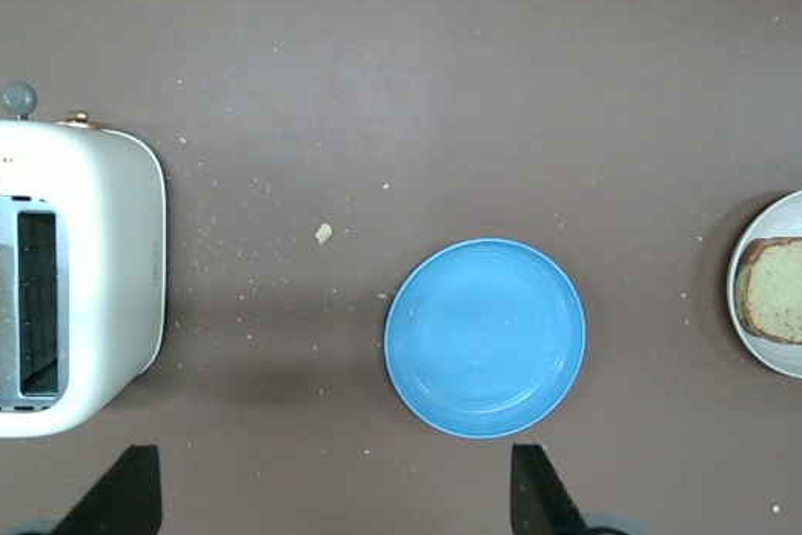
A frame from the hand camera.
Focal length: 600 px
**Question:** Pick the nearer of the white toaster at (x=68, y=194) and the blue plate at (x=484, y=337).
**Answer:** Closer: the white toaster

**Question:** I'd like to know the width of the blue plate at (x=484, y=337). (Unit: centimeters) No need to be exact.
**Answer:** About 20 cm.

